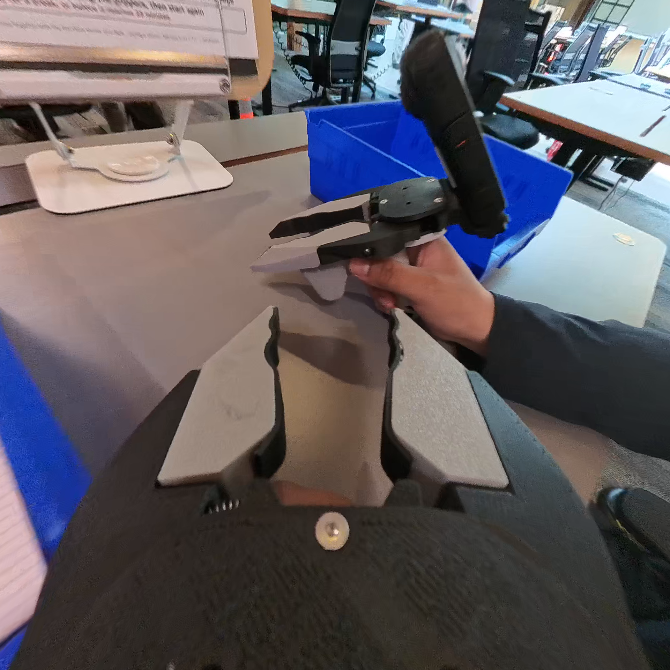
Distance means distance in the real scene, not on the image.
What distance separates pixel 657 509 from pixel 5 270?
2.582ft

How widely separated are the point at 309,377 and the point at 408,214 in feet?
0.486

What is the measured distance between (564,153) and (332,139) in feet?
5.214

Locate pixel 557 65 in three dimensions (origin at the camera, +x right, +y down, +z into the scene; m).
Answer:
(3.779, -4.572, 4.768)

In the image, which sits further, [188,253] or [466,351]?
[188,253]

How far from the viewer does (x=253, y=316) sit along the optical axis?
27.3 cm

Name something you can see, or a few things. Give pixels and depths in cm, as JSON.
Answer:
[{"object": "white lined sheet", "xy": [14, 551], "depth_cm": 14.9}, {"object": "grey table", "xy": [145, 290], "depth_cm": 27.3}, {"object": "blue bin", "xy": [362, 159], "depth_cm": 32.6}]

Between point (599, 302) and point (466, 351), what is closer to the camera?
point (466, 351)

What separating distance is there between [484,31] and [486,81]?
0.288 metres

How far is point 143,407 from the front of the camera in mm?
207

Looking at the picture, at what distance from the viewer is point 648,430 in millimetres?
224

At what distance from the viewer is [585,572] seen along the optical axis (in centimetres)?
4.8

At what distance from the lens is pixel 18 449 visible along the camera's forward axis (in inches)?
6.94

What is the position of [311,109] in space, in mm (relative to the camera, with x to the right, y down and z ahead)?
(-30, -286, 356)

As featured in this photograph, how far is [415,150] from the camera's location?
472 millimetres

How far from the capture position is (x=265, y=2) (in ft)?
0.982

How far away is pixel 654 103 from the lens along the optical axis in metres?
1.956

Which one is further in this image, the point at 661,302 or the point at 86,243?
the point at 661,302
